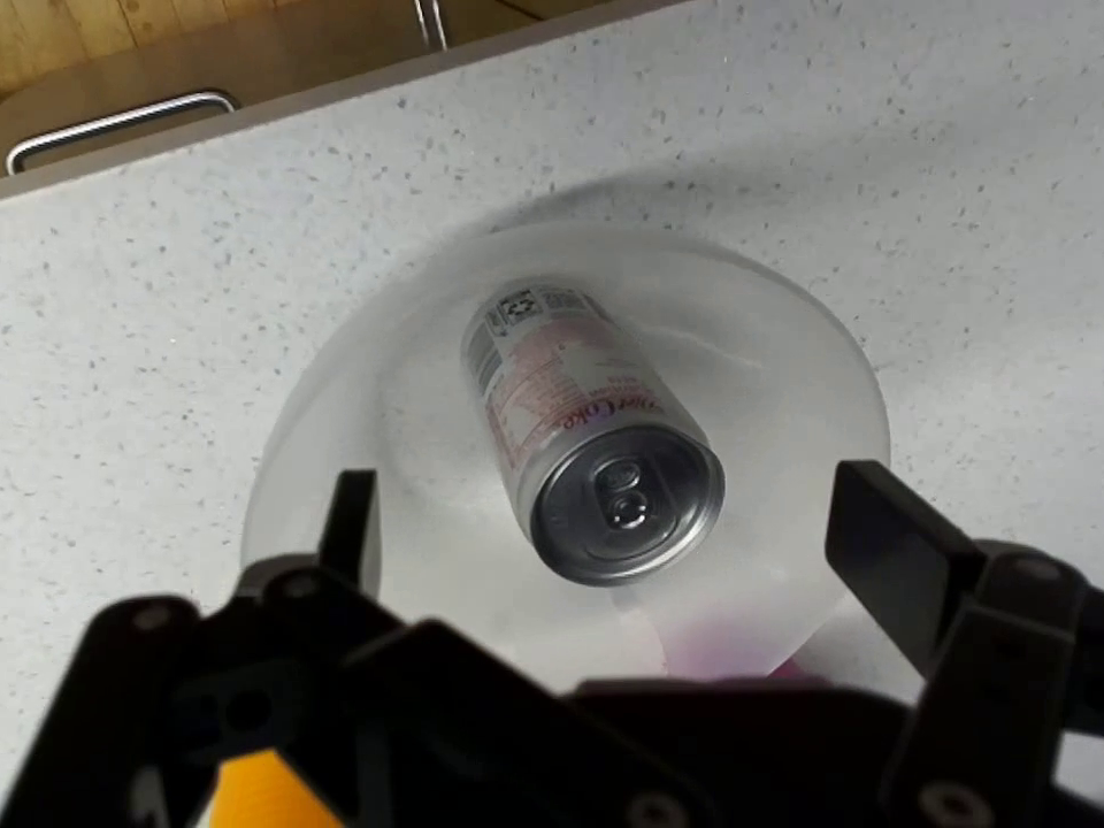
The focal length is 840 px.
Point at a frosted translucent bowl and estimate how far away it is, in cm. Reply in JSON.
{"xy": [314, 426], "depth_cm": 23.3}
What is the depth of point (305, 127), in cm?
26.5
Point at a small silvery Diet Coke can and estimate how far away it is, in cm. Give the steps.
Pixel: (589, 426)
Edge pixels: (500, 473), (663, 384)
Size in the image = √((663 − 500)² + (473 − 384)²) = 186 px
True size ≈ 5.1 cm
Depth = focal length × true size / size in the image = 840 × 5.1 / 186 = 23.0 cm
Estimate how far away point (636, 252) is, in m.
0.233
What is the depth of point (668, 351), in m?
0.263
